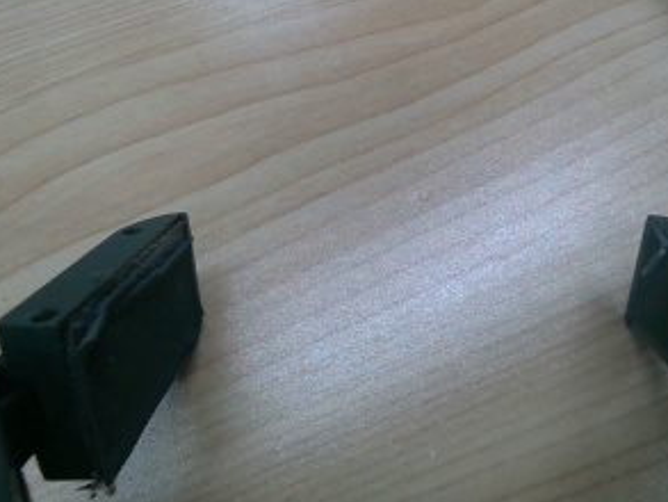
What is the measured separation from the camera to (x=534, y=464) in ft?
0.301

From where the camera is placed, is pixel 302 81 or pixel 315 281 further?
pixel 302 81

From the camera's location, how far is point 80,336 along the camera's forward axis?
2.57 inches

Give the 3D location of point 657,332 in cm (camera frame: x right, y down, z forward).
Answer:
(5.7, 1.4, 8.1)

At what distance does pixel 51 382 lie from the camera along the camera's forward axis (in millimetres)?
64

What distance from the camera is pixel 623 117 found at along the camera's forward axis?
0.393 ft

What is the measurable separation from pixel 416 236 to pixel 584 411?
0.050 meters

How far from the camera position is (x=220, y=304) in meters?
0.108

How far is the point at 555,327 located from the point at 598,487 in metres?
0.031

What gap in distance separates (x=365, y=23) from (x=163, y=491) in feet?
0.401

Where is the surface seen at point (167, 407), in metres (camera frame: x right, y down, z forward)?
(-0.032, 0.031, 0.101)

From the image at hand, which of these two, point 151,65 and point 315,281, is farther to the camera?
point 151,65

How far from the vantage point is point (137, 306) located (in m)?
0.076

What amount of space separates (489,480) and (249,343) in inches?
2.13

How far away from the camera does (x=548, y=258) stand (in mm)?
107

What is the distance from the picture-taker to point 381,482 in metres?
0.093

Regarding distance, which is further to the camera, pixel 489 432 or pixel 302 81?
pixel 302 81

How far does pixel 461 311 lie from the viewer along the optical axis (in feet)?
0.341

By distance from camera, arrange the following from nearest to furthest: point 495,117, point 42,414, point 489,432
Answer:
1. point 42,414
2. point 489,432
3. point 495,117

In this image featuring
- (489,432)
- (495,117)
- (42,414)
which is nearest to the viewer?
(42,414)

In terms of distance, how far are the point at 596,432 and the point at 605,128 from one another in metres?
0.074

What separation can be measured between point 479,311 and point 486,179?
1.29 inches

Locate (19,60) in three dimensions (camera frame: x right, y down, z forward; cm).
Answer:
(-8.3, -5.1, 13.8)
